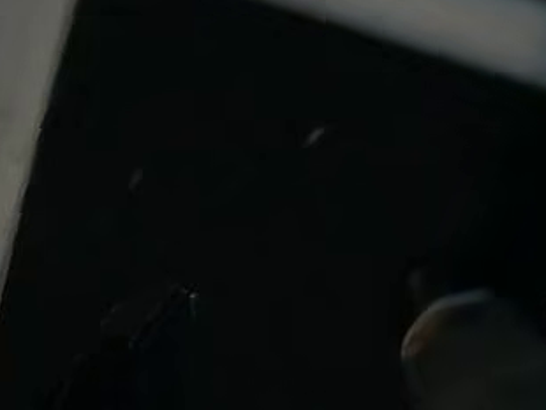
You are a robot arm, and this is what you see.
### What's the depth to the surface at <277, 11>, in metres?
It's 0.567m away.

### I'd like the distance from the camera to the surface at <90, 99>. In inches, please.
23.7in.

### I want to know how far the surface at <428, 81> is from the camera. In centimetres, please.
Depth: 55.8cm.

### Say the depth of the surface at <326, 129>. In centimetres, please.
The depth is 57.1cm.

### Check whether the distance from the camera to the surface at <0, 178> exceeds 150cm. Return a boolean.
false

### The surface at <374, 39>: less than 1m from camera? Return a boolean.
true

